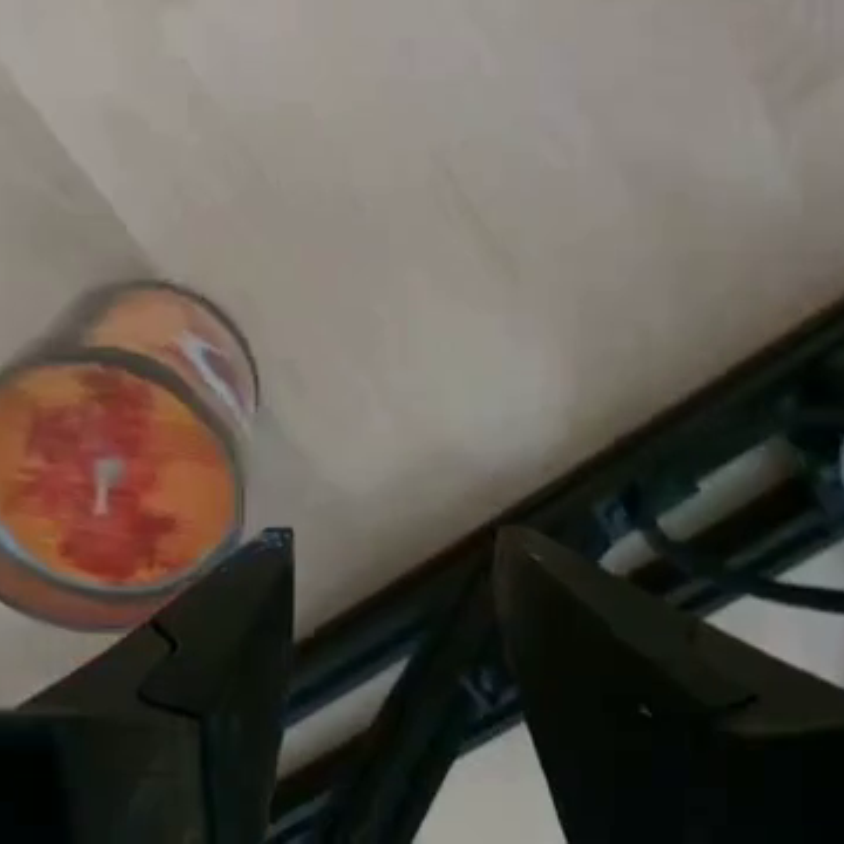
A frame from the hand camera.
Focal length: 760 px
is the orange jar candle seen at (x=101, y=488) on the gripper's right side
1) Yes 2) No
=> 2
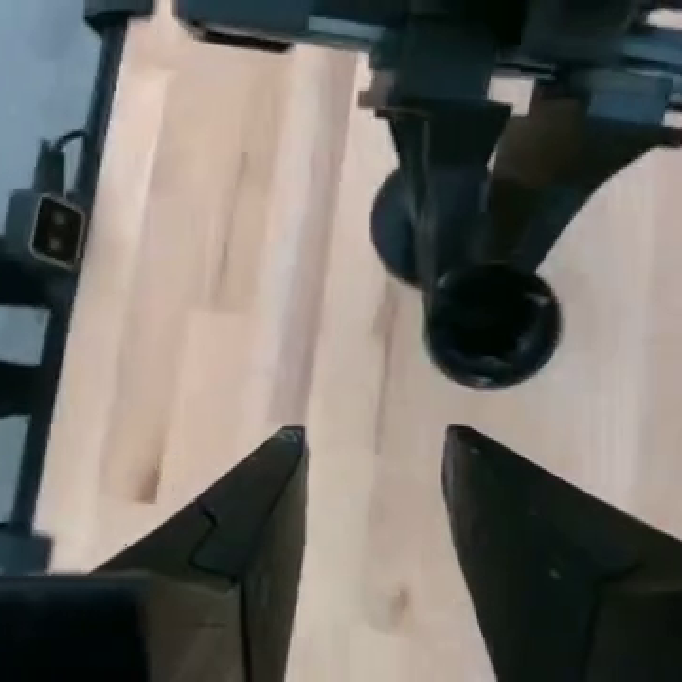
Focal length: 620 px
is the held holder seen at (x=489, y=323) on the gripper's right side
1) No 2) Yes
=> 2
